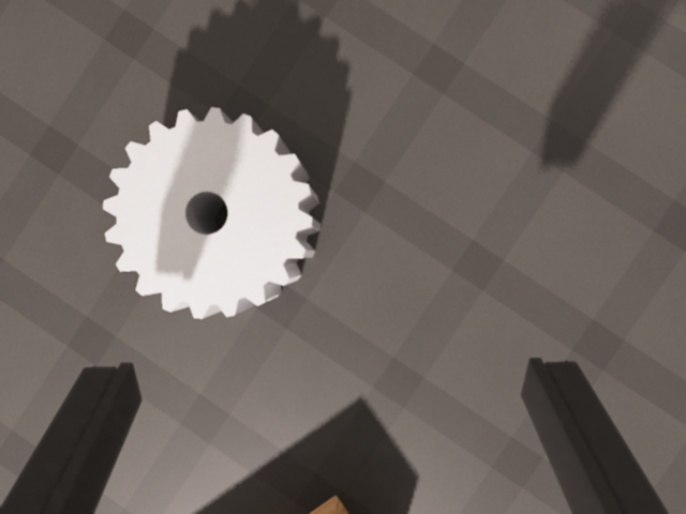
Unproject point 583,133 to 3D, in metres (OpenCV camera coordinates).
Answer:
(0.058, -0.030, 0.127)

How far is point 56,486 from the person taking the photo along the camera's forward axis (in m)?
0.069

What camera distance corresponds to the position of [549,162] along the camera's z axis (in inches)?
5.00

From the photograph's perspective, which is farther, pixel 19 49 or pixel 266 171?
pixel 19 49

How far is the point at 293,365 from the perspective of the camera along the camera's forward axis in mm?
130

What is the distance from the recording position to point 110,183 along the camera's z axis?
13.1 cm

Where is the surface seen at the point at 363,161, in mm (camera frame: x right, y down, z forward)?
(5, -24, 129)

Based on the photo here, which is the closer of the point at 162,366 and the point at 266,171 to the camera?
the point at 266,171

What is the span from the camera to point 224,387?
0.427ft

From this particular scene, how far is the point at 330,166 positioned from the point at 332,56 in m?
0.027

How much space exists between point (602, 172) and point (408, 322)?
0.059 m

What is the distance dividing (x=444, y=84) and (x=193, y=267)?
0.243ft

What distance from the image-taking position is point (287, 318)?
0.130 metres

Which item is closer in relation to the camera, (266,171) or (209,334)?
(266,171)

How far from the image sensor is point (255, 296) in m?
0.108

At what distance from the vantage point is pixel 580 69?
0.127 metres

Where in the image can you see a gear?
[190,206]
